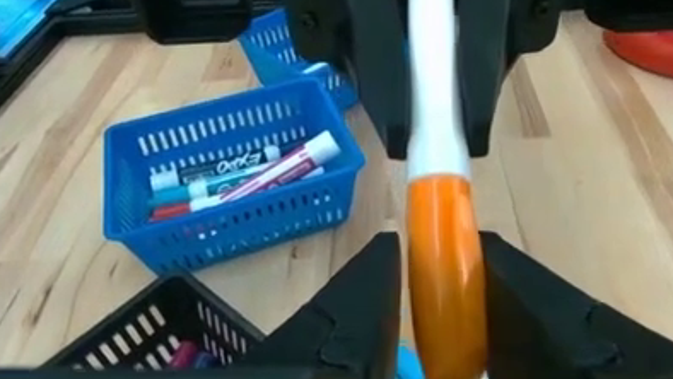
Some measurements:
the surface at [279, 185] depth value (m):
0.357
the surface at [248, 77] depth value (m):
0.532
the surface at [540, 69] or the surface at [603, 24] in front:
surface at [603, 24]
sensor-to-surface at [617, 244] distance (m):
0.336
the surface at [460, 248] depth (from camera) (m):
0.094
